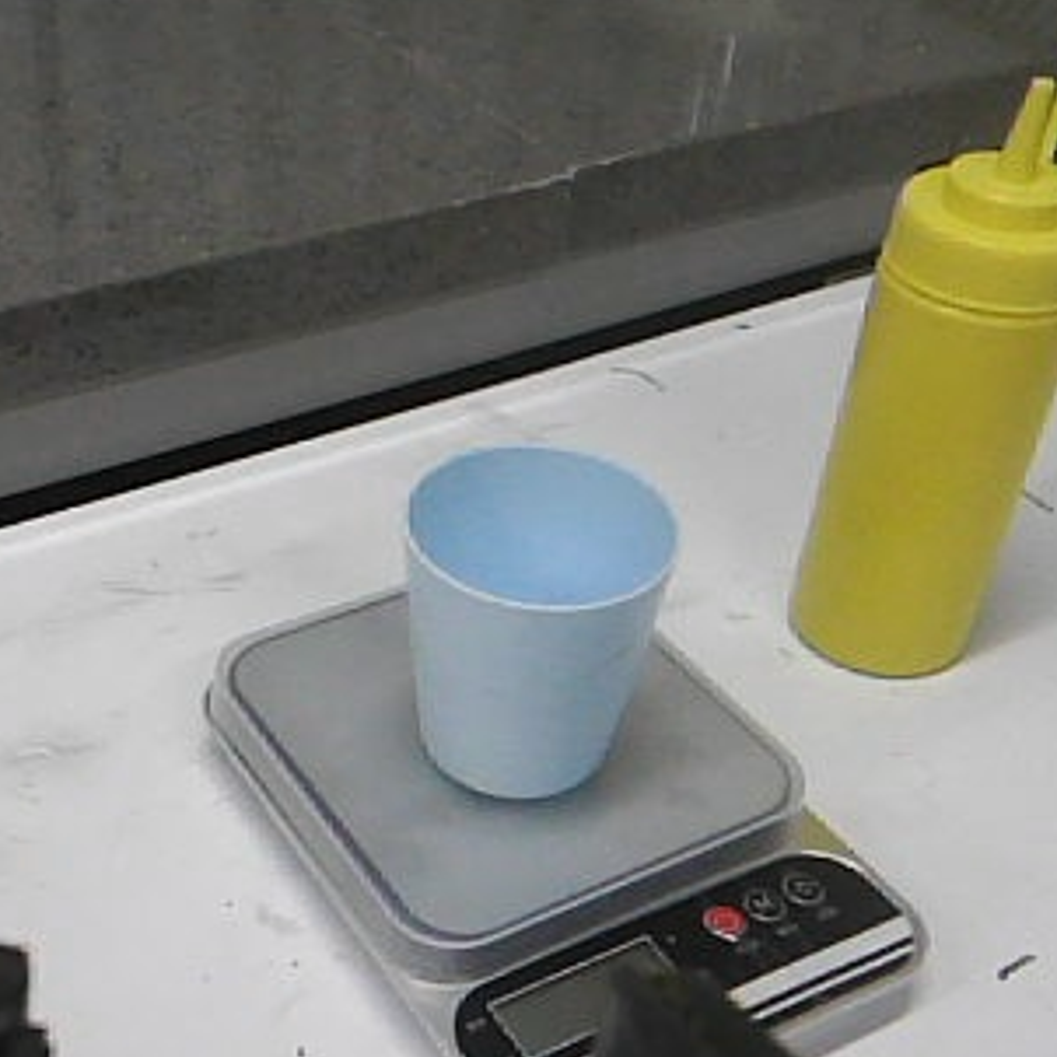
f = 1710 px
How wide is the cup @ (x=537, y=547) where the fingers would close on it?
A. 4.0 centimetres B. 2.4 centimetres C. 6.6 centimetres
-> C
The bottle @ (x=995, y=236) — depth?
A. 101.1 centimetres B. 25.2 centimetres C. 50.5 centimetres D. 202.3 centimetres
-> C
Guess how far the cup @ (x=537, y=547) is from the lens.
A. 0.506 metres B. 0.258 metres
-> A
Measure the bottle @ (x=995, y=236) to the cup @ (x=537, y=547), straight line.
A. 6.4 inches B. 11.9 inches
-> A
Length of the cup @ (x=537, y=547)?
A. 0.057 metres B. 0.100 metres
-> B
